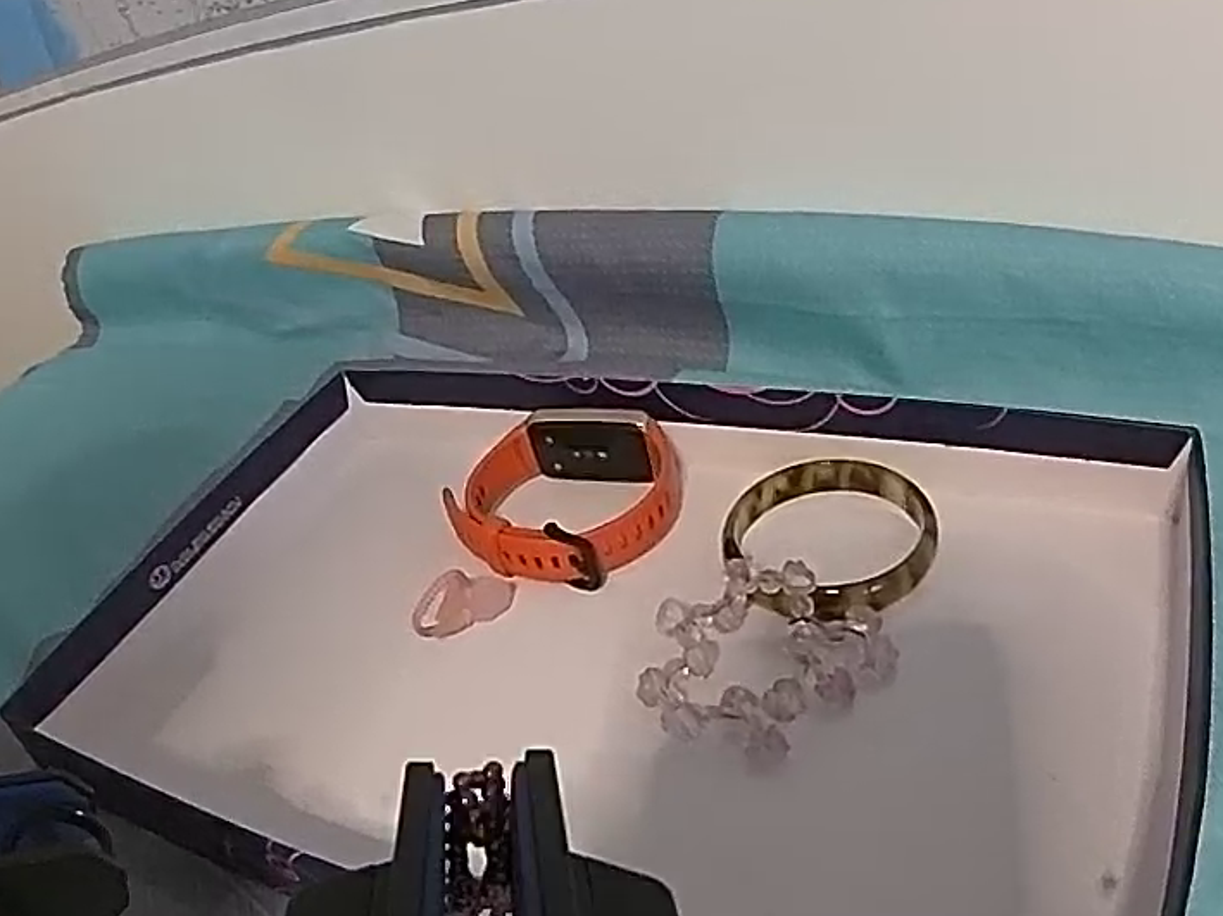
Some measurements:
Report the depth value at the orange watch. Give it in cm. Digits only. 33.7
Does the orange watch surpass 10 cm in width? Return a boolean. False
